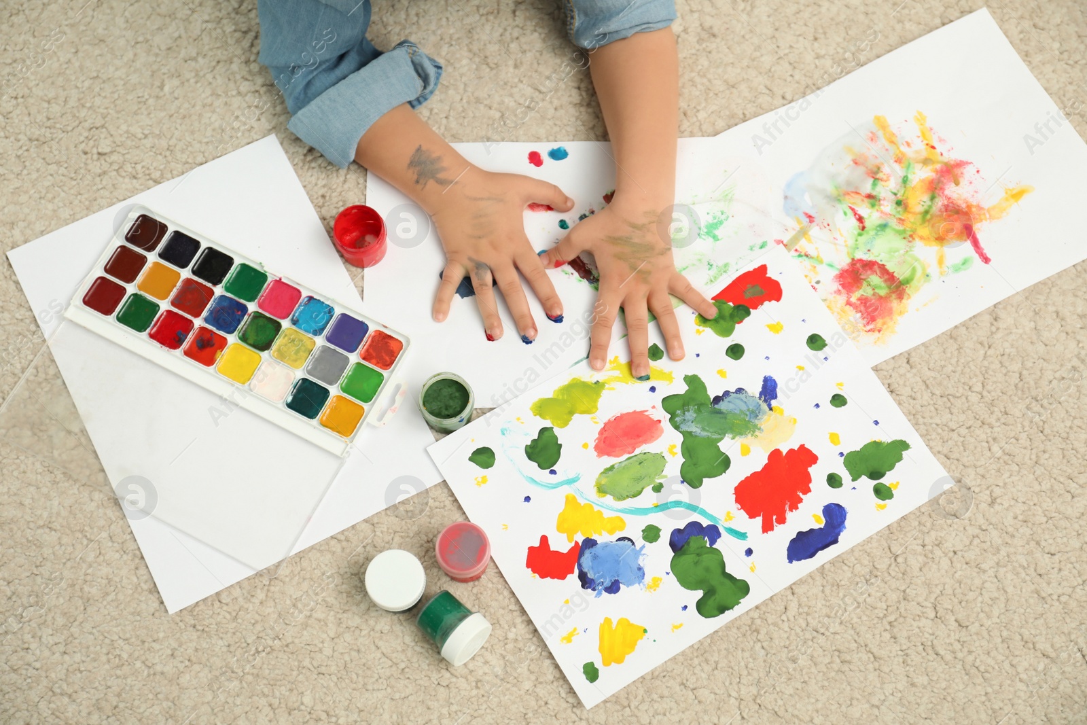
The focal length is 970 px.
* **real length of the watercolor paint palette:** 22.3 cm
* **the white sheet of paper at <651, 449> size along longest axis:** 29.5 cm
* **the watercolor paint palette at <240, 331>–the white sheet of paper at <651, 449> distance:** 30.3 cm
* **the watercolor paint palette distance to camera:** 68.9 cm
